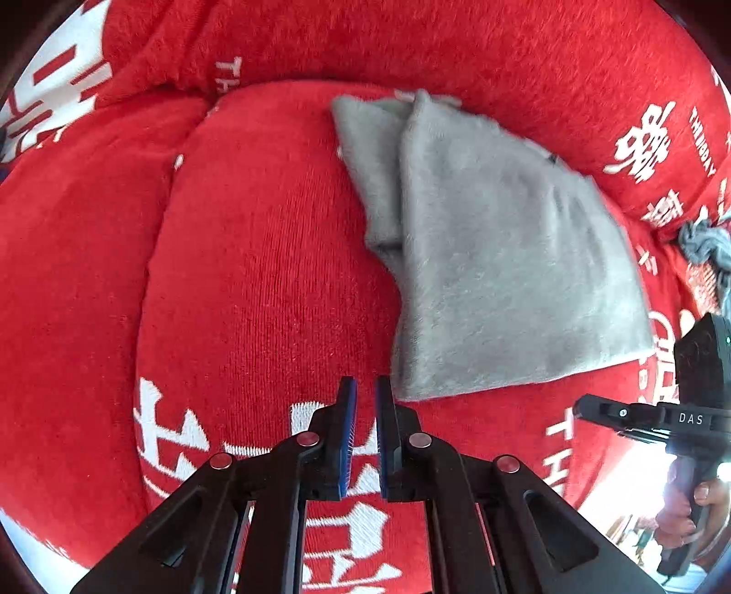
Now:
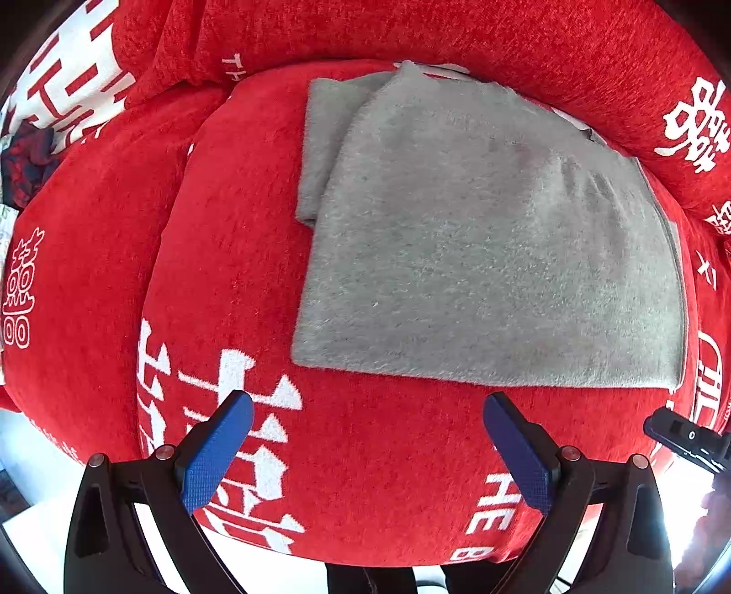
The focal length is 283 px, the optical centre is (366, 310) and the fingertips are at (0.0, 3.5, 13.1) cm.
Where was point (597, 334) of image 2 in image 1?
[598, 326]
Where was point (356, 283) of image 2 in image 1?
[448, 308]
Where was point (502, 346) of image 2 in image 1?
[547, 348]
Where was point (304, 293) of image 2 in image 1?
[410, 324]
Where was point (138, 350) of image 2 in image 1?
[139, 421]
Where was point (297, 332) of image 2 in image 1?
[411, 366]
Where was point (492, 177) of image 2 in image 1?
[515, 204]
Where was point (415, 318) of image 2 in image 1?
[493, 336]
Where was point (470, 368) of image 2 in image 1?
[533, 371]
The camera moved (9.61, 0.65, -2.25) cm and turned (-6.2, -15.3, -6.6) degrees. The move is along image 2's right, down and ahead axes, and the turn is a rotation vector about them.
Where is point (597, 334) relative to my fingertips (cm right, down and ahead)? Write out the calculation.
Same point in image 1: (598, 326)
Lens distortion: too large to triangulate
Estimated depth ~ 17.0 cm
Right of the camera ~ 18.6 cm
Down from the camera ~ 1.9 cm
Offset = (right, down, depth) - fingertips = (18.6, 1.9, 17.0) - (0.0, 3.5, 13.1) = (18.6, -1.6, 3.9) cm
Between the fingers? no
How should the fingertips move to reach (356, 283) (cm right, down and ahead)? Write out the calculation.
Same point in image 1: (448, 308)
Lens distortion: small
With the camera's turn undone = (448, 308) rotated by (6.2, 15.3, 6.6) degrees = (541, 290)
Shift in x = 541 - 356 = 185 px
Pixels from centre = 541 - 366 = 175 px
Depth = (focal length * move right - pixels from centre * move ahead) / shift = (283 * 9.61 - 175 * (-2.25)) / 185 = (2719.63 - (-393.75)) / 185 = 3113.38 / 185 = 16.8 cm
Right of the camera = (x - centre x) * depth / focal length = (356 - 366) * 16.8 / 283 = -0.6 cm
Down from the camera = (y - centre y) * depth / focal length = (283 - 310) * 16.8 / 283 = -1.6 cm
Offset = (right, down, depth) - fingertips = (-0.6, -1.6, 16.8) - (0.0, 3.5, 13.1) = (-0.6, -5.1, 3.7) cm
Between the fingers? no
